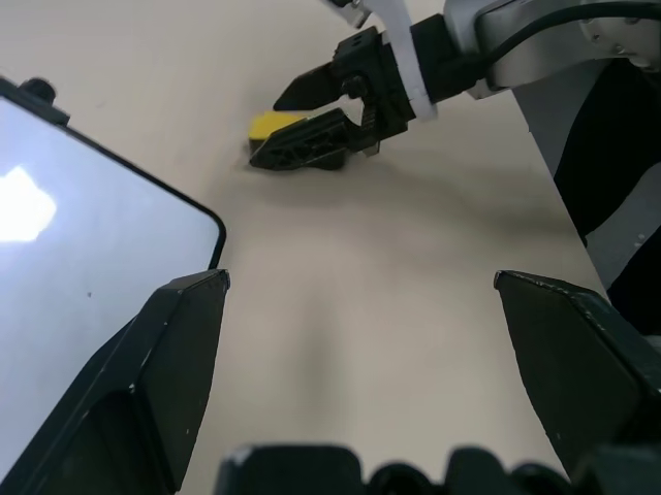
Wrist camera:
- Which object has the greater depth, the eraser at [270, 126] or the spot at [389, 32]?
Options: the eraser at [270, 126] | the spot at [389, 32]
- the eraser at [270, 126]
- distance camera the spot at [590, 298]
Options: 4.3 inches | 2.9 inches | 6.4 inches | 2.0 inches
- 2.9 inches
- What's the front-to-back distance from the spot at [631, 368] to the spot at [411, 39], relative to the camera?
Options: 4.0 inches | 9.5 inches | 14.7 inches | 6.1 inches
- 6.1 inches
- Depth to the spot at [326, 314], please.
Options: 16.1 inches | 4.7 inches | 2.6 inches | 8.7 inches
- 8.7 inches
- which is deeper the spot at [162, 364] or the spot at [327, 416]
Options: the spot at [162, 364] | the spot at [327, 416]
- the spot at [327, 416]
